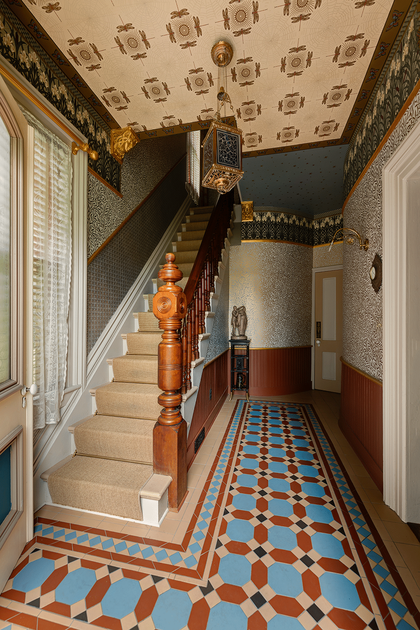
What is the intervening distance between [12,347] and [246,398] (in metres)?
3.85

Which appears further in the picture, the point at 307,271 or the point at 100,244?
the point at 307,271

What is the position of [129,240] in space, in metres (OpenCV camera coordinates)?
(-0.96, -0.89, 3.27)

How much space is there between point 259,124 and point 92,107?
60.8 inches

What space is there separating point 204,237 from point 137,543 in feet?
8.63

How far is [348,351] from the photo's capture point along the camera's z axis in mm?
3133

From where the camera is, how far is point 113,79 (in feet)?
7.05

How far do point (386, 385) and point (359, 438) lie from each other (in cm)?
99

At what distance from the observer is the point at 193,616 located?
1.26 meters

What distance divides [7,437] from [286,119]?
10.6 feet

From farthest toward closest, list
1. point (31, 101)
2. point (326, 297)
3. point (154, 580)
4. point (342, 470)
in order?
point (326, 297), point (342, 470), point (31, 101), point (154, 580)

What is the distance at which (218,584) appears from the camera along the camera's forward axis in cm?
141

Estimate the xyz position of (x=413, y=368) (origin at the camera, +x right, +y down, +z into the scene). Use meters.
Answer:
(1.38, 0.36, 1.86)

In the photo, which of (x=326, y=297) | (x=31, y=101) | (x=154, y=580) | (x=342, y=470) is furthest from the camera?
(x=326, y=297)

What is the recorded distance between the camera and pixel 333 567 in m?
1.49

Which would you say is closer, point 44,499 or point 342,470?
point 44,499

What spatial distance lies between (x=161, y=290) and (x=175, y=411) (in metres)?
0.87

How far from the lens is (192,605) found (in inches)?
51.3

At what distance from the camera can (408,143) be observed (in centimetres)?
167

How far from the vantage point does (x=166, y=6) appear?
5.29 feet

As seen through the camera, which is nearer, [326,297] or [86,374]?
[86,374]

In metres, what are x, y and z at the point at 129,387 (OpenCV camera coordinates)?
(-0.75, 0.68, 2.58)

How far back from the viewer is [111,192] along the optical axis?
2.85 m
